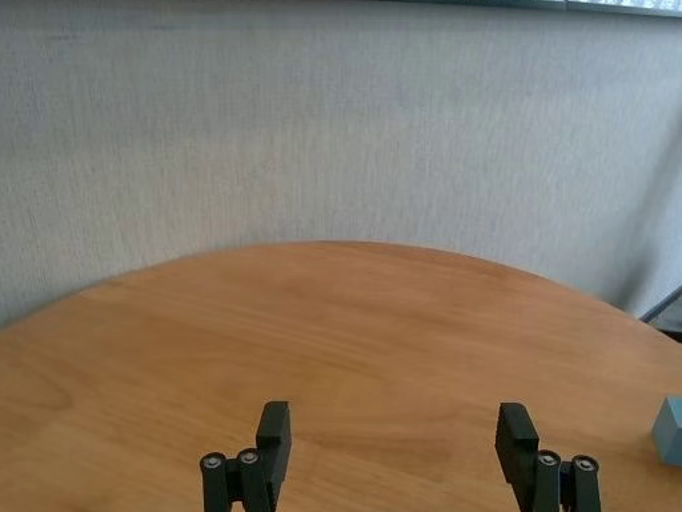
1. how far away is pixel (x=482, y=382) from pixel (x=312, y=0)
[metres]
0.398m.
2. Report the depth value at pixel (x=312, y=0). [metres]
0.528m.
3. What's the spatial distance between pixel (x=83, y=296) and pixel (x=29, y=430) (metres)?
0.161m.
